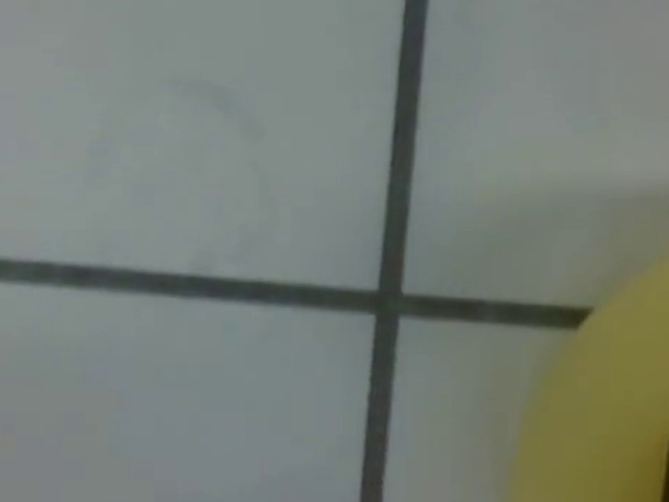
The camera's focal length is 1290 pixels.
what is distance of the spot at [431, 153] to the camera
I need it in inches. 5.4 inches
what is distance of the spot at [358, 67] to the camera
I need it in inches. 5.4 inches
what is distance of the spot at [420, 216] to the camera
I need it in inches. 5.4 inches
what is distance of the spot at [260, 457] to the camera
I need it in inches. 5.6 inches
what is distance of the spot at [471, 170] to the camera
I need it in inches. 5.4 inches
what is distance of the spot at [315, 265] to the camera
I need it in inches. 5.5 inches
